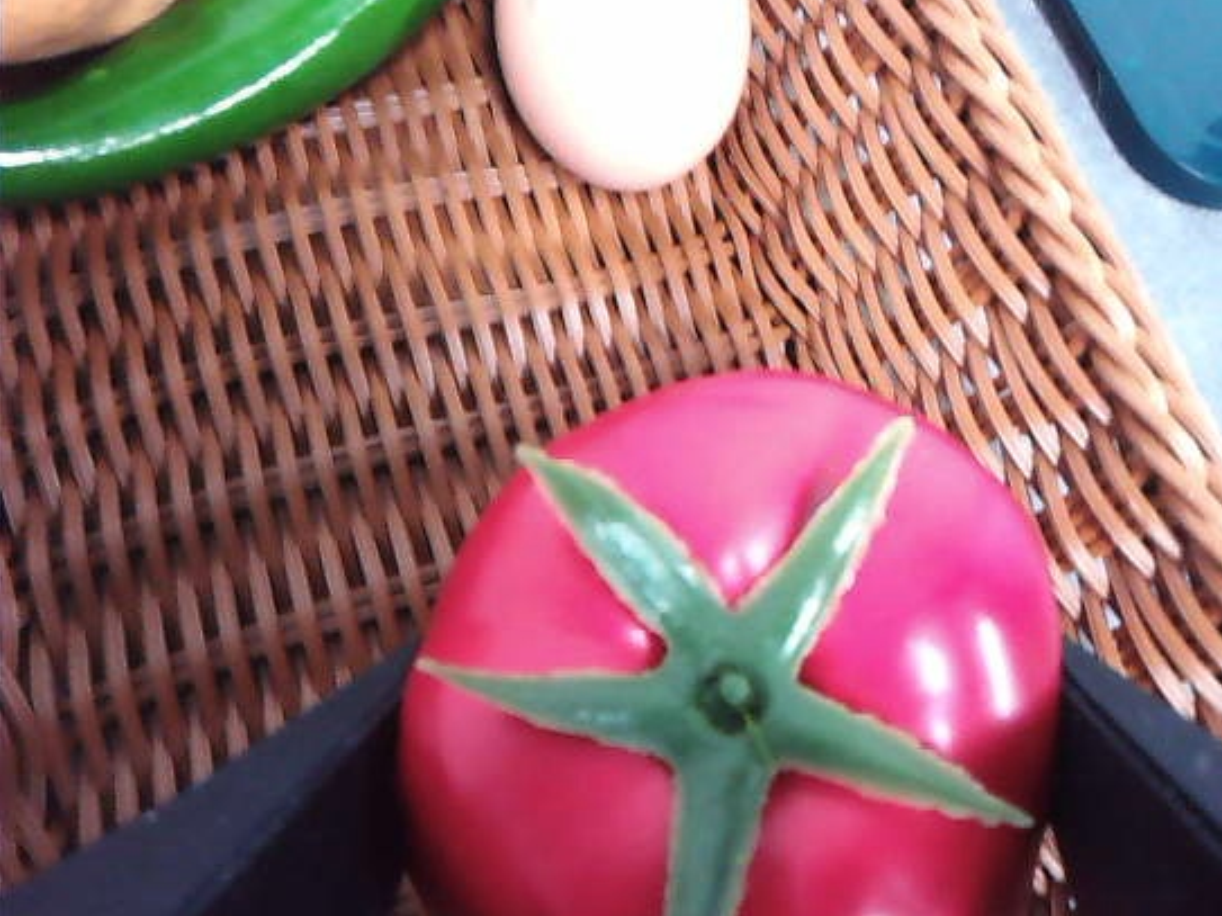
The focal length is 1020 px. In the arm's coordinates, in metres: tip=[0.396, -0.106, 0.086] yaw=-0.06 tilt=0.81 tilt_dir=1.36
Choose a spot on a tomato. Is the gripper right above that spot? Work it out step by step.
Tomato: pixel (741, 662)
Going straight down, the gripper lands at: (743, 661)
Error right in the picture ≈ -0.007 m
Error up in the picture ≈ -0.007 m
Picture right, in the arm's axes = (cos(yaw), sin(yaw)) = (cos(-0.06), sin(-0.06)) = (0.998, -0.060)
Picture up, in the arm's axes = (-sin(yaw), cos(yaw)) = (0.060, 0.998)
Move = error right × picture right + error up × picture up = -0.007 × (0.998, -0.060) + (-0.007) × (0.060, 0.998) = (-0.007, -0.007) m
New position = tip + move = (0.396, -0.106) + (-0.007, -0.007) = (0.389, -0.113) m
Distance to move = √((-0.007)² + (-0.007)²) = 0.010 m
Lined up (within 0.02 m)? 0.010 < 0.02, so yes
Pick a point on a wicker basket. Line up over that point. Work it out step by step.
Wicker basket: pixel (271, 460)
Going straight down, the gripper lands at: (743, 661)
Error right in the picture ≈ -0.073 m
Error up in the picture ≈ 0.041 m
Picture right, in the arm's axes = (cos(yaw), sin(yaw)) = (cos(-0.06), sin(-0.06)) = (0.998, -0.060)
Picture up, in the arm's axes = (-sin(yaw), cos(yaw)) = (0.060, 0.998)
Move = error right × picture right + error up × picture up = -0.073 × (0.998, -0.060) + 0.041 × (0.060, 0.998) = (-0.070, 0.045) m
New position = tip + move = (0.396, -0.106) + (-0.070, 0.045) = (0.326, -0.061) m
Distance to move = √((-0.070)² + 0.045²) = 0.083 m
Lined up already (within 0.02 m)? 0.083 ≥ 0.02, so no
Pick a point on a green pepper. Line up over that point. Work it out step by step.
Green pepper: pixel (248, 32)
Going straight down, the gripper lands at: (743, 661)
Error right in the picture ≈ -0.079 m
Error up in the picture ≈ 0.102 m
Picture right, in the arm's axes = (cos(yaw), sin(yaw)) = (cos(-0.06), sin(-0.06)) = (0.998, -0.060)
Picture up, in the arm's axes = (-sin(yaw), cos(yaw)) = (0.060, 0.998)
Move = error right × picture right + error up × picture up = -0.079 × (0.998, -0.060) + 0.102 × (0.060, 0.998) = (-0.073, 0.107) m
New position = tip + move = (0.396, -0.106) + (-0.073, 0.107) = (0.323, 0.001) m
Distance to move = √((-0.073)² + 0.107²) = 0.130 m
Lined up already (within 0.02 m)? 0.130 ≥ 0.02, so no
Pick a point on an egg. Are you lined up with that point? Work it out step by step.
Egg: pixel (624, 21)
Going straight down, the gripper lands at: (743, 661)
Error right in the picture ≈ -0.019 m
Error up in the picture ≈ 0.102 m
Picture right, in the arm's axes = (cos(yaw), sin(yaw)) = (cos(-0.06), sin(-0.06)) = (0.998, -0.060)
Picture up, in the arm's axes = (-sin(yaw), cos(yaw)) = (0.060, 0.998)
Move = error right × picture right + error up × picture up = -0.019 × (0.998, -0.060) + 0.102 × (0.060, 0.998) = (-0.013, 0.103) m
New position = tip + move = (0.396, -0.106) + (-0.013, 0.103) = (0.383, -0.003) m
Distance to move = √((-0.013)² + 0.103²) = 0.104 m
Lined up (within 0.02 m)? 0.104 ≥ 0.02, so no
